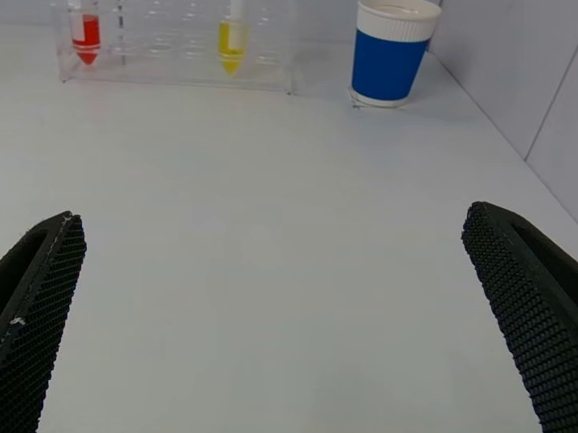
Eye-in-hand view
Q: Pixel (166, 402) or pixel (45, 89): which one is nearer the camera?
A: Going with pixel (166, 402).
Q: does pixel (69, 426) sit closer to the lens than pixel (9, 65) does
True or false?
A: True.
Q: distance from camera to pixel (503, 44) (centimeters)?
A: It's about 53.3 centimeters away.
Q: Let me know the depth of pixel (475, 192). Give it in centimeters.
A: Roughly 42.5 centimeters.
Q: If I'm looking through this camera, how far away is pixel (240, 136) (centimeters)?
A: That's 45.7 centimeters.
